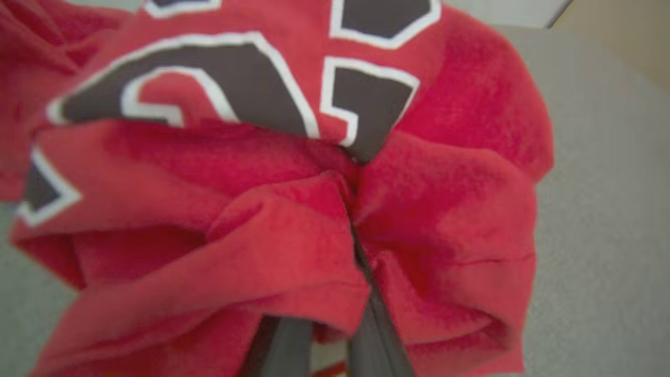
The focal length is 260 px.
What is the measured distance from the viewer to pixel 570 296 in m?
0.13

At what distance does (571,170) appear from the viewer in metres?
0.17

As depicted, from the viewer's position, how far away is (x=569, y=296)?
127 millimetres

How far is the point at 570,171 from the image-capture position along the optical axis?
0.17 m

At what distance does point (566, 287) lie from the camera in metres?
0.13
